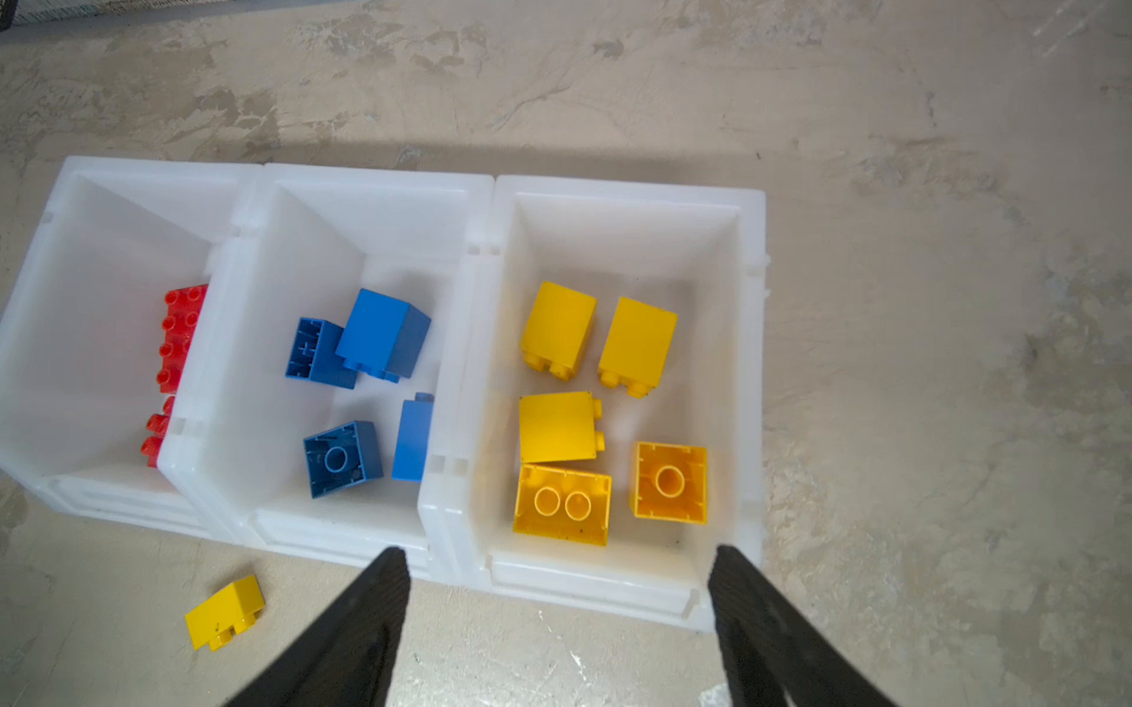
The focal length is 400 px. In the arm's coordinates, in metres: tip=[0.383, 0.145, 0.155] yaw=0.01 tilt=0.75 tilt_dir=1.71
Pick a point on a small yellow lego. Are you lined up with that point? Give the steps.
Small yellow lego: at (642, 327)
Where the gripper would land, going straight down: (582, 517)
Error right in the image ≈ 0.035 m
Error up in the image ≈ 0.089 m
Image right, in the arm's axes = (cos(yaw), sin(yaw)) = (cos(0.01), sin(0.01)) = (1.000, 0.010)
Image up, in the arm's axes = (-sin(yaw), cos(yaw)) = (-0.010, 1.000)
Move = error right · image right + error up · image up = 0.035 · (1.000, 0.010) + 0.089 · (-0.010, 1.000) = (0.034, 0.089) m
Goal = tip + move = (0.383, 0.145) + (0.034, 0.089) = (0.417, 0.234) m
Distance to move = √(0.034² + 0.089²) = 0.095 m
Lined up (within 0.02 m)? 0.095 ≥ 0.02, so no
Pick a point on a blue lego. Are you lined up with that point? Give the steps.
Blue lego: at (387, 327)
Where the gripper would land, going straight down: (582, 517)
Error right in the image ≈ -0.106 m
Error up in the image ≈ 0.094 m
Image right, in the arm's axes = (cos(yaw), sin(yaw)) = (cos(0.01), sin(0.01)) = (1.000, 0.010)
Image up, in the arm's axes = (-sin(yaw), cos(yaw)) = (-0.010, 1.000)
Move = error right · image right + error up · image up = -0.106 · (1.000, 0.010) + 0.094 · (-0.010, 1.000) = (-0.107, 0.093) m
Goal = tip + move = (0.383, 0.145) + (-0.107, 0.093) = (0.276, 0.238) m
Distance to move = √((-0.107)² + 0.093²) = 0.142 m
Lined up (within 0.02 m)? 0.142 ≥ 0.02, so no
